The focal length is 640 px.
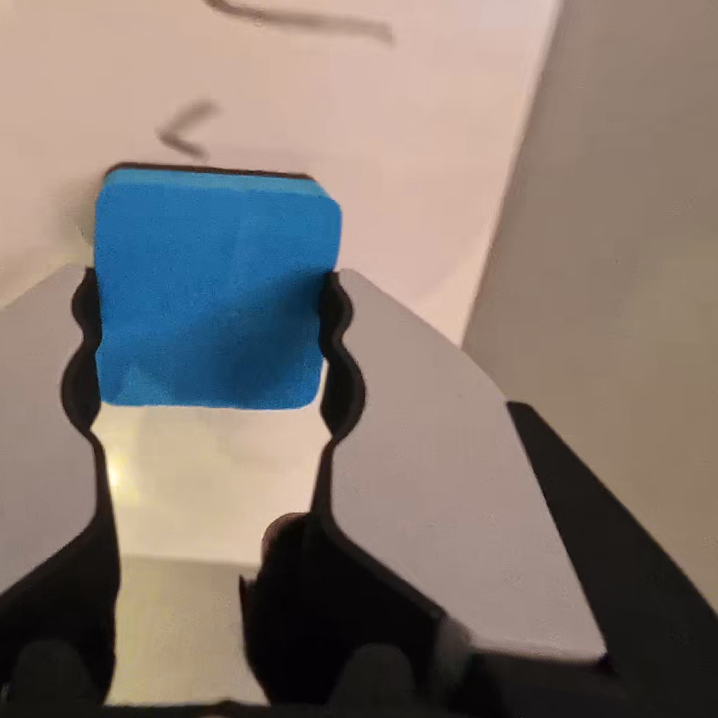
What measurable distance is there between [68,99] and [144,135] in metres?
0.02

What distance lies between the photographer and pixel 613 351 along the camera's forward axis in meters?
0.19

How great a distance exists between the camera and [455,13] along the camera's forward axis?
138mm

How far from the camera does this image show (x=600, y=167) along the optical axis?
16.3cm

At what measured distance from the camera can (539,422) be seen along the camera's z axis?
9.8 centimetres

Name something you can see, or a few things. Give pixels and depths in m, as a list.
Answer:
- blue eraser (210, 296): 0.129 m

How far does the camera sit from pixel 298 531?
0.19 metres

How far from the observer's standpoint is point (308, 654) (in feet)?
0.68

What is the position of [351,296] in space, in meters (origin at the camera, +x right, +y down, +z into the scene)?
(-0.003, -0.012, 0.119)

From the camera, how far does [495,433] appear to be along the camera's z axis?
0.09m

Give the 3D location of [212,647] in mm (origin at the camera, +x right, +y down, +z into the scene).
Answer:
(-49, 92, 205)

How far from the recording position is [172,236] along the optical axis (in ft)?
0.40

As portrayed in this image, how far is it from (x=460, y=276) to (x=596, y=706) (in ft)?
0.37

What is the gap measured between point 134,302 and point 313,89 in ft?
0.20
